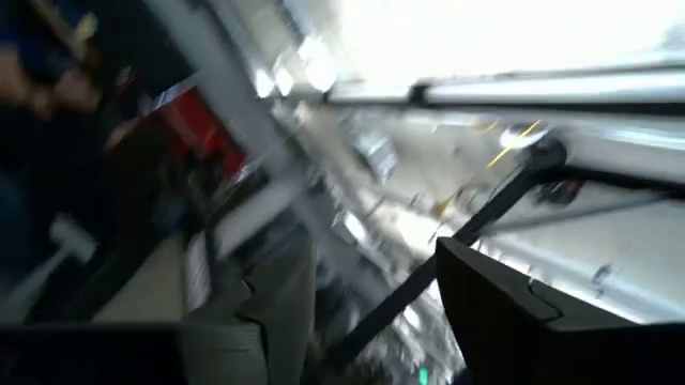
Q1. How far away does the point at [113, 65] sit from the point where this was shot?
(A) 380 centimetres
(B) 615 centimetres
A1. A

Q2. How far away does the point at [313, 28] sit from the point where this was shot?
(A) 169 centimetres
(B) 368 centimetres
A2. B

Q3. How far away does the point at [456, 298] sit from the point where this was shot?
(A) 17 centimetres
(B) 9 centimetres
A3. B

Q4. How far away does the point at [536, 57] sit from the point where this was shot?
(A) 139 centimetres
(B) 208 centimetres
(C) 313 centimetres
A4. B

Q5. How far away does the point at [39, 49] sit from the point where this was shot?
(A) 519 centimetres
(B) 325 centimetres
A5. B

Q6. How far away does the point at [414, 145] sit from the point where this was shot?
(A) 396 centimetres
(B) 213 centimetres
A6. A

